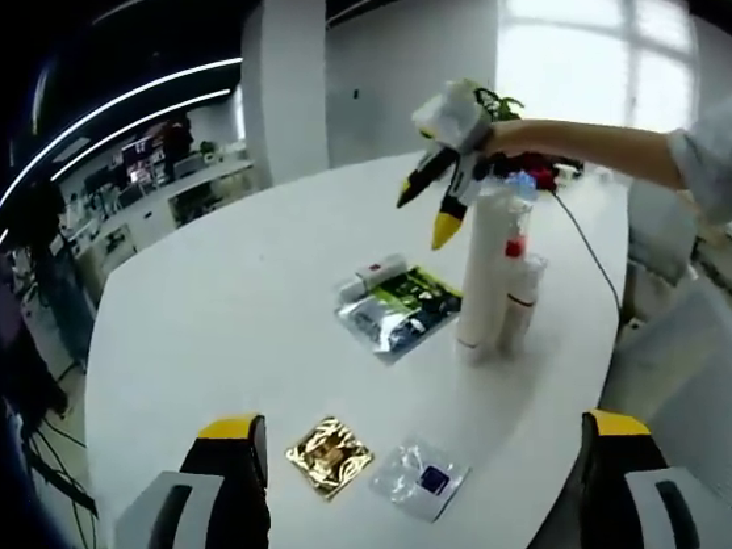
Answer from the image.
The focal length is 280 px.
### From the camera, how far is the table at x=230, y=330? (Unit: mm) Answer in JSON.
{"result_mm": 369}

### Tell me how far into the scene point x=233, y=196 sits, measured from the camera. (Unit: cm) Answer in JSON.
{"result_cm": 319.4}

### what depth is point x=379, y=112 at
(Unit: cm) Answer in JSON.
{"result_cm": 260.2}

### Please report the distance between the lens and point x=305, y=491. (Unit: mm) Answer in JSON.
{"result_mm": 183}

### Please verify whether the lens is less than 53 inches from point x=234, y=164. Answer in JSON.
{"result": false}

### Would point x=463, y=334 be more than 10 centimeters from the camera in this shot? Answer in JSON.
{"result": true}

